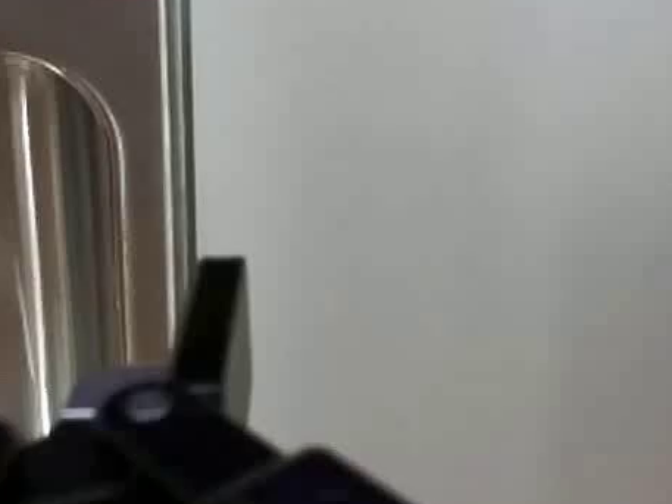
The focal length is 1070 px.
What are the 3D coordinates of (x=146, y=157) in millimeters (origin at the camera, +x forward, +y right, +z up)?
(459, -82, 41)

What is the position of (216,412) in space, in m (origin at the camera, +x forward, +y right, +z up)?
(0.116, -0.013, -0.017)

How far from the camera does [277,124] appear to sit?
0.48 metres

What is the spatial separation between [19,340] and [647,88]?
0.35 metres

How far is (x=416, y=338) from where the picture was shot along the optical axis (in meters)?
0.54

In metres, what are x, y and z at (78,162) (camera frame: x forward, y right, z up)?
(0.527, -0.127, 0.045)

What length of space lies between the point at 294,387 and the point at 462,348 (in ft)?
0.29

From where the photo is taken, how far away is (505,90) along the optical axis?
0.50 metres

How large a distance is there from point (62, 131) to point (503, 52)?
0.717 feet

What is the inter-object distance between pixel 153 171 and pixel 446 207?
0.14m

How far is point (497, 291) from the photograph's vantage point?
21.25 inches

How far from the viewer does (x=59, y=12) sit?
42.6 centimetres

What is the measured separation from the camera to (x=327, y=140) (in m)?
0.48

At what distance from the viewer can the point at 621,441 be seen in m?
0.60

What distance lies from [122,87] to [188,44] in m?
0.03

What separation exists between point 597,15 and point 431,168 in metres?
0.11

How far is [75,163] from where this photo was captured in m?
0.53

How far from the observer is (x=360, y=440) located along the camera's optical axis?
1.813ft
